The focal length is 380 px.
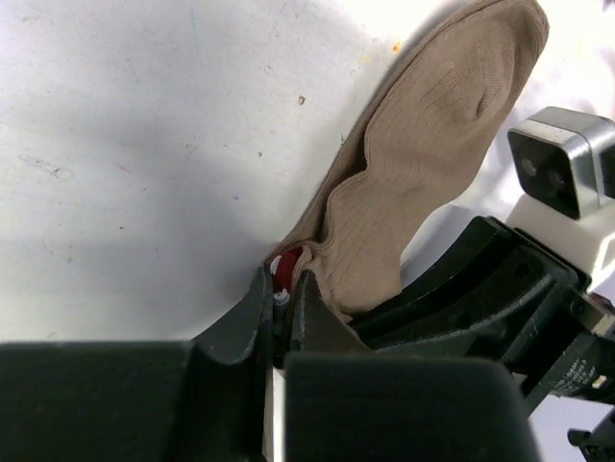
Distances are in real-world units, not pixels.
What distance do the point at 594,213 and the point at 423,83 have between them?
0.318ft

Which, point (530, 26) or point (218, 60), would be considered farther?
point (530, 26)

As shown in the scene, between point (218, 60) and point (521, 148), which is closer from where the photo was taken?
point (218, 60)

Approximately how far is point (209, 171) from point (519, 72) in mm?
156

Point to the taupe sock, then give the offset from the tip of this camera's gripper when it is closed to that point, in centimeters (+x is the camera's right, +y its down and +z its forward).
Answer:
(432,144), offset (6.4, -5.8, 2.1)

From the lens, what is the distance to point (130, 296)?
0.128 m

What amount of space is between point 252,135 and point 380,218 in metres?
0.077

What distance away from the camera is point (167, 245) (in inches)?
4.97

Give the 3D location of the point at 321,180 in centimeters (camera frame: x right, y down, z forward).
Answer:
(0.6, -2.1, 15.0)

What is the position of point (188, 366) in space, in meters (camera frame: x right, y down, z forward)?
(-0.011, 0.013, 0.036)

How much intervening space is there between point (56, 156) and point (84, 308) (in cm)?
5.1

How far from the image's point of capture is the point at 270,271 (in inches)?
5.59

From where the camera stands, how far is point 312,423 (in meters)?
0.030

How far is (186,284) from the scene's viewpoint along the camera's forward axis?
138mm

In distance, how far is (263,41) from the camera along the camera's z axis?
0.111 m

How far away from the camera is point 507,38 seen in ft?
0.542

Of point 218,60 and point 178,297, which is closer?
point 218,60

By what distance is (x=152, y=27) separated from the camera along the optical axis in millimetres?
94
